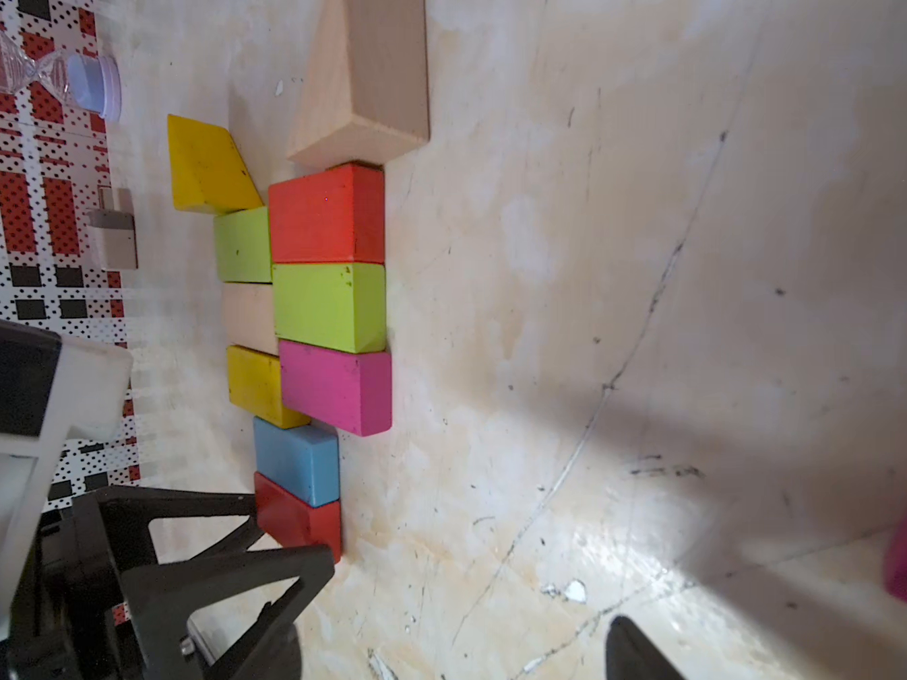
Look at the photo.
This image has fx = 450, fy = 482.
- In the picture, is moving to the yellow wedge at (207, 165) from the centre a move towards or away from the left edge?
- Towards.
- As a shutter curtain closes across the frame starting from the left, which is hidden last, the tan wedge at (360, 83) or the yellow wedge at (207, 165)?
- The tan wedge.
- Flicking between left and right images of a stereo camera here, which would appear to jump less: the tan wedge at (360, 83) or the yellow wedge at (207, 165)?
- The yellow wedge.
